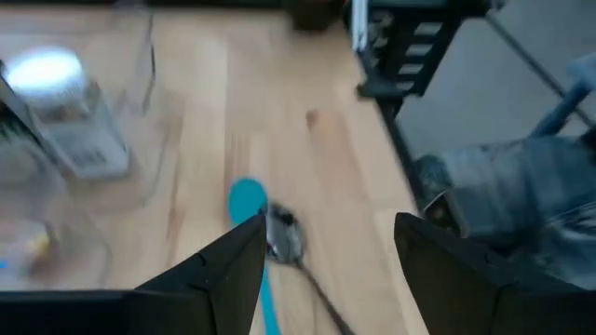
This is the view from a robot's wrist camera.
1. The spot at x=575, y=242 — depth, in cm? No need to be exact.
43 cm or so.
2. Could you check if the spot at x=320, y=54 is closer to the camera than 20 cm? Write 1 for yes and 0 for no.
0
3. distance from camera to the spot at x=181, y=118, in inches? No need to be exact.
The spot at x=181, y=118 sits about 13 in away.
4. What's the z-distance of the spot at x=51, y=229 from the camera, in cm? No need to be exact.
Roughly 25 cm.
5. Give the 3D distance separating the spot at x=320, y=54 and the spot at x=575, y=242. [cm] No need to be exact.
roughly 46 cm
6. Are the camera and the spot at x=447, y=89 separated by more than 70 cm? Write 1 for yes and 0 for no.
1
